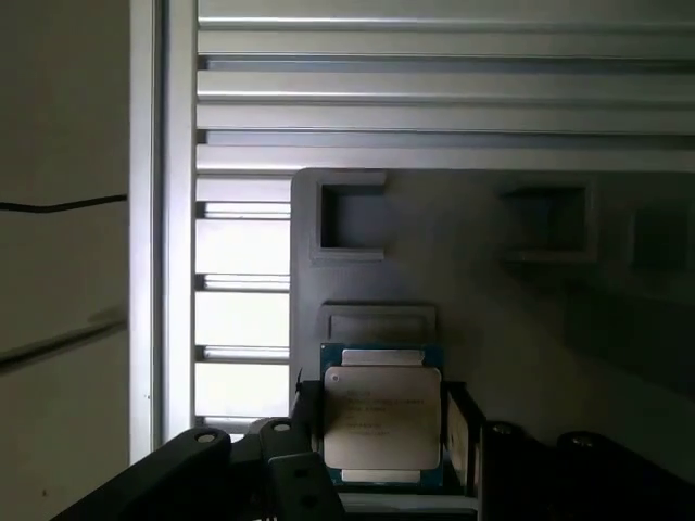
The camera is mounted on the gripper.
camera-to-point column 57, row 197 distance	106 centimeters
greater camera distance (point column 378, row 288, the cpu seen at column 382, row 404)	point column 378, row 288
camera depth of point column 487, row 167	23 centimeters
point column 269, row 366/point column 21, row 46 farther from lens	point column 21, row 46
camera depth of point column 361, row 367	16 centimeters
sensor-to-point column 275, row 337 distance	24 centimeters
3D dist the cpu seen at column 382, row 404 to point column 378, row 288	8 centimeters
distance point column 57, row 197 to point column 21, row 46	38 centimeters
